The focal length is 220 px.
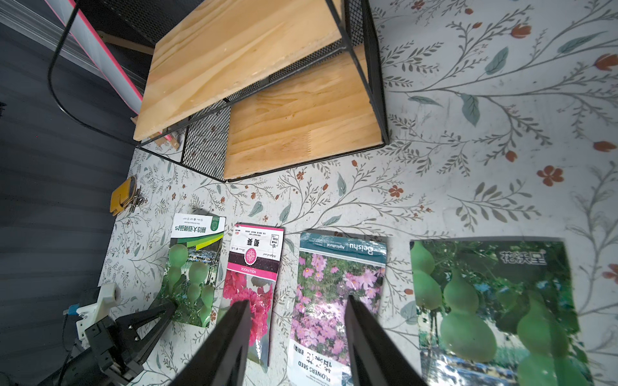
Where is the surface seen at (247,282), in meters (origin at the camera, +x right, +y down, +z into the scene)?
(-0.082, 0.136, 0.340)

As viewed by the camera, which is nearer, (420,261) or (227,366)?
(227,366)

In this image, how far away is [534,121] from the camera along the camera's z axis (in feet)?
0.69

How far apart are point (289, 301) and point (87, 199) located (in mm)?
697

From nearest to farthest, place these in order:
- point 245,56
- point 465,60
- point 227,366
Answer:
point 227,366
point 245,56
point 465,60

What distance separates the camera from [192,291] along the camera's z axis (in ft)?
1.32

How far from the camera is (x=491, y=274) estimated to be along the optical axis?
0.648 feet

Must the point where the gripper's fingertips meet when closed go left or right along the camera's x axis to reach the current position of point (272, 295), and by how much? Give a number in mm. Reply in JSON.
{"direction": "left", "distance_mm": 40}

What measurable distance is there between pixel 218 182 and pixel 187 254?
149 mm

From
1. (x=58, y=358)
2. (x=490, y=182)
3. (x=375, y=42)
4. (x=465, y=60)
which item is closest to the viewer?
(x=490, y=182)

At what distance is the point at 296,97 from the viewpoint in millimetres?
360

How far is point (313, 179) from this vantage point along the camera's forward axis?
1.072 ft

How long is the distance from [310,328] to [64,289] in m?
0.73

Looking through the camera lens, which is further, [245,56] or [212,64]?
[212,64]

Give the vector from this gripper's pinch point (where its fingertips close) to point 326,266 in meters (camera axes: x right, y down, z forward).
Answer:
(0.034, 0.041, 0.181)

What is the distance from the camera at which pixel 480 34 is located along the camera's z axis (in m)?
0.25

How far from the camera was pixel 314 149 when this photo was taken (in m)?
0.32

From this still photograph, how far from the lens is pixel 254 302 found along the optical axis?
327 millimetres

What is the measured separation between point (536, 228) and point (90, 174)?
0.94 metres

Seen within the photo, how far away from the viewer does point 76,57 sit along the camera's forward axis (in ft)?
2.02

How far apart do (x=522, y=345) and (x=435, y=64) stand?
0.28 m

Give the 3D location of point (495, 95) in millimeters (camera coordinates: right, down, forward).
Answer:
(209, -93, 230)

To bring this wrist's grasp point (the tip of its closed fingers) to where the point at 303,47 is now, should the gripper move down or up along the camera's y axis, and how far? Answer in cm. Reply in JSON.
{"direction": "up", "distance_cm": 14.7}

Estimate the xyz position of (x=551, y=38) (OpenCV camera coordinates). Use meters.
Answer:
(0.253, -0.141, 0.216)

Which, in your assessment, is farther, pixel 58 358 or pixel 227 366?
pixel 58 358

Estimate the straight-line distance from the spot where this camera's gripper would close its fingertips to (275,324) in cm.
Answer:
24.7

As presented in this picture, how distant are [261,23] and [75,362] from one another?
0.46 m
